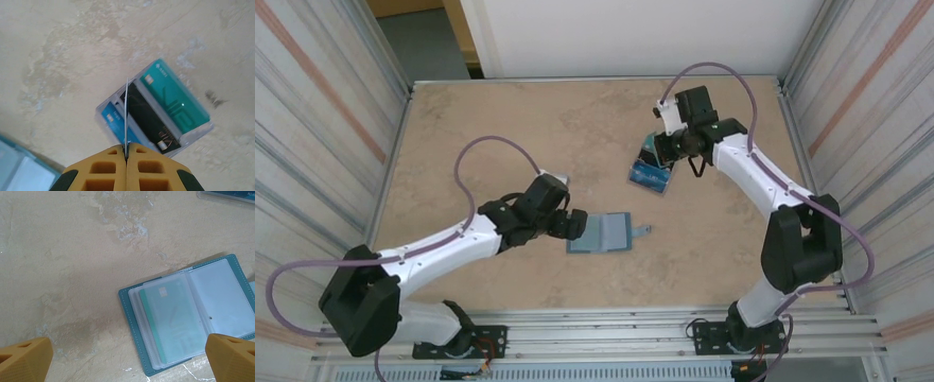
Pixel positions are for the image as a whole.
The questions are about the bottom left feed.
### The gripper needs to line up with the card holder near column 223, row 298; what side-to-side move does that take?
4.7 inches right.

### find the forward offset of the card holder near column 223, row 298 from the fingertips along the approach axis
3.7 inches.

